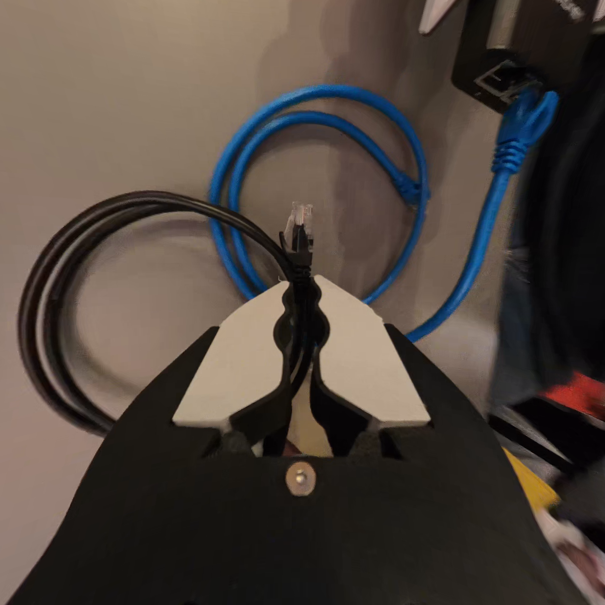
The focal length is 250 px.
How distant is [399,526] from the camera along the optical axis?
0.141 feet

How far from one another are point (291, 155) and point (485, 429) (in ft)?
0.542

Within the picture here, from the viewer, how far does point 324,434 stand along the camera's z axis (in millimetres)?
225

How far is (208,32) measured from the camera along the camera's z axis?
5.06 inches

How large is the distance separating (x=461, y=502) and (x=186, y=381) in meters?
0.069

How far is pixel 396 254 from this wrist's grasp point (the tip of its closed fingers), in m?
0.109

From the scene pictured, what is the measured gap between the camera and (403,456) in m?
0.056

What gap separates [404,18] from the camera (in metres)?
0.167

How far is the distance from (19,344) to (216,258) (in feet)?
0.337

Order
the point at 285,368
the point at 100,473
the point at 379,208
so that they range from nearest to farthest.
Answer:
the point at 100,473
the point at 285,368
the point at 379,208

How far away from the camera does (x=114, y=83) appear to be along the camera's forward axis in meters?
0.119

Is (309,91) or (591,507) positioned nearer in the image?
(309,91)

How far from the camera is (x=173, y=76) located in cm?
12.7

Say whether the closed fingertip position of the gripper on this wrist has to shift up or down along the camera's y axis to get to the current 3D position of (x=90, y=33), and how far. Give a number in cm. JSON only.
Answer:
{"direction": "up", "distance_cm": 10.9}

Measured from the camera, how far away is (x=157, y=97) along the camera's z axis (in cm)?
12.7

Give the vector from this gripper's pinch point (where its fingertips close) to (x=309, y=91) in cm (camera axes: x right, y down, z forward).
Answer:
(0.4, -10.9, 0.1)

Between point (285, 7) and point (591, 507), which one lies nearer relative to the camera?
point (285, 7)

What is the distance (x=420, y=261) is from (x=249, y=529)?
8.89 inches

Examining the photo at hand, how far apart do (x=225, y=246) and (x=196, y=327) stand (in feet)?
0.180

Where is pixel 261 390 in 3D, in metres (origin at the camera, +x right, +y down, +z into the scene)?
(-0.011, 0.024, 0.070)

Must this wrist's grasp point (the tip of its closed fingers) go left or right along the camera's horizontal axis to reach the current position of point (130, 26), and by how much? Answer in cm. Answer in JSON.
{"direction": "left", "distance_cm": 7.9}

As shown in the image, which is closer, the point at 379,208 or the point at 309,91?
the point at 309,91

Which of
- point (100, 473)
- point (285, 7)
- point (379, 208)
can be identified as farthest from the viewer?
point (379, 208)

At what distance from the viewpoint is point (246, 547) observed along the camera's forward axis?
0.041m

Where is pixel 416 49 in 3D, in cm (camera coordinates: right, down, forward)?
(7.9, -17.5, 17.6)

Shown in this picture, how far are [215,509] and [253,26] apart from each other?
20.5 cm

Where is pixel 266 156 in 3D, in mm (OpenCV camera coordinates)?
(-22, -88, 154)
